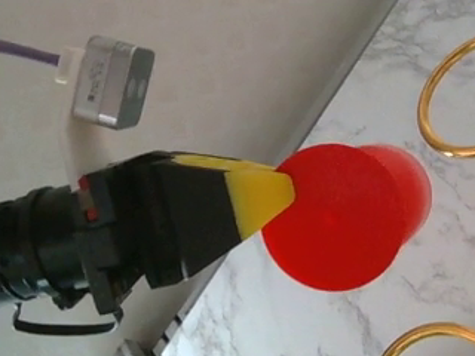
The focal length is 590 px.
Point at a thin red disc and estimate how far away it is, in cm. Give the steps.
Location: (336, 238)
Edge pixels: (320, 288), (354, 146)
Size in pixels = √((354 − 320)² + (288 − 146)²) = 146 px
Actual size ≈ 7.4 cm
Distance = focal length × actual size / size in pixels = 590 × 7.4 / 146 = 29.9 cm
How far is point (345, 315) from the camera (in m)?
0.57
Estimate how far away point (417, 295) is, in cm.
52.8
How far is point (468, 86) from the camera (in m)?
0.59
